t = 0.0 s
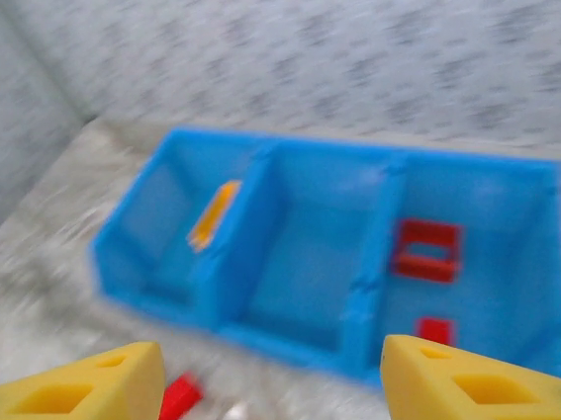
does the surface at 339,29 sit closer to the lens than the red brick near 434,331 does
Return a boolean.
false
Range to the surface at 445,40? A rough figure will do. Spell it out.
forty-seven centimetres
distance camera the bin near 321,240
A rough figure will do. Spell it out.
fifty centimetres
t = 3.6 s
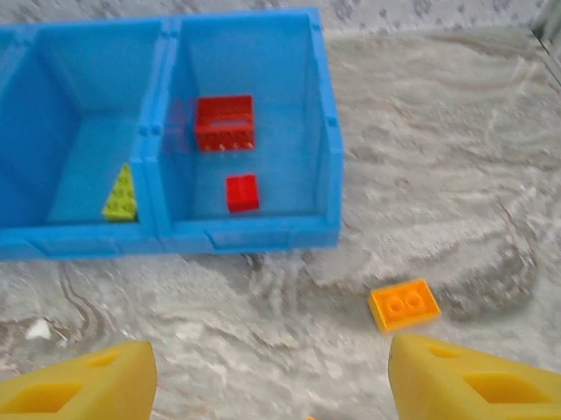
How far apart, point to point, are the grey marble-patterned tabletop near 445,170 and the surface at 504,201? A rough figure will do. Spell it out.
seven centimetres
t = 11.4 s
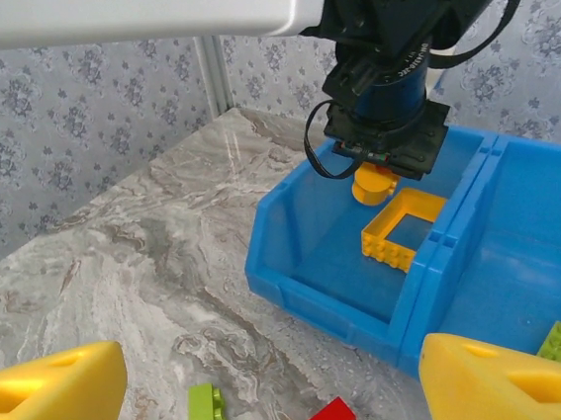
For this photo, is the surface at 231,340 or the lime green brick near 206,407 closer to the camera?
the lime green brick near 206,407
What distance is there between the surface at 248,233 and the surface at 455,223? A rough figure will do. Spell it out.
twenty-five centimetres
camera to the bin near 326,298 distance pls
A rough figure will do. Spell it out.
thirty-three centimetres
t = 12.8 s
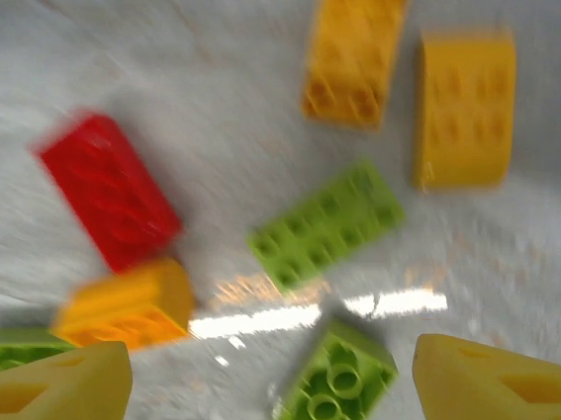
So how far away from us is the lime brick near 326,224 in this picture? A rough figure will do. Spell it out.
sixteen centimetres
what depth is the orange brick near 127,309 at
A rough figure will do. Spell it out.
fifteen centimetres
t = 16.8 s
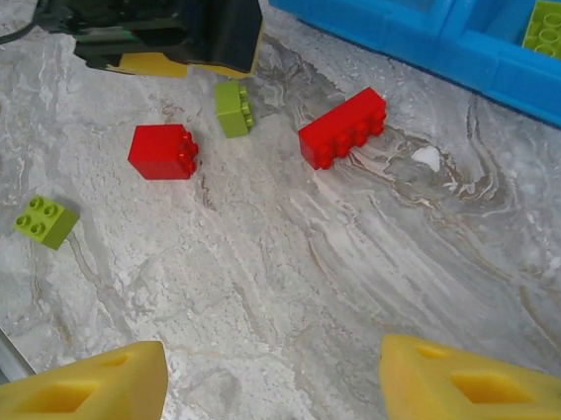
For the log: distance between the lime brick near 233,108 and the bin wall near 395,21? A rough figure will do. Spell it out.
thirteen centimetres
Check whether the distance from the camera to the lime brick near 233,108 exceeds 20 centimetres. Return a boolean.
true
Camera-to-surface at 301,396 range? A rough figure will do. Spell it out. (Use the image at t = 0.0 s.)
forty centimetres
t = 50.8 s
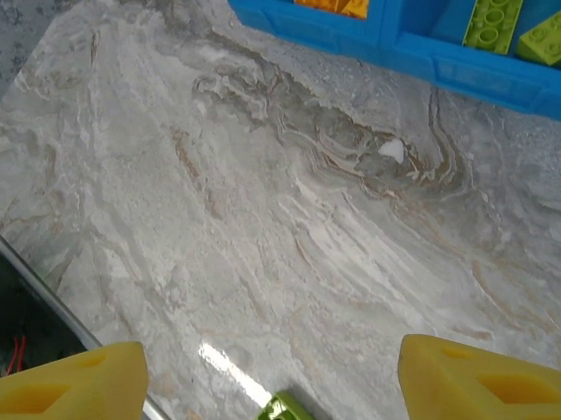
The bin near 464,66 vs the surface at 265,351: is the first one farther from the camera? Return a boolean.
false
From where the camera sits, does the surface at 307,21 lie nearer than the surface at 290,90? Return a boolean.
true
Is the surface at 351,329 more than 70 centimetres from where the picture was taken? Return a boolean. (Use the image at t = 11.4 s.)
false
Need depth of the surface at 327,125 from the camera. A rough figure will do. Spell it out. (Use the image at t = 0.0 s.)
sixty-four centimetres
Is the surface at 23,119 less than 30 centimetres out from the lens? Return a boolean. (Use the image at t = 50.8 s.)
false
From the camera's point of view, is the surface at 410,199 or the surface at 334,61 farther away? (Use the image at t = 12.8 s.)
the surface at 410,199
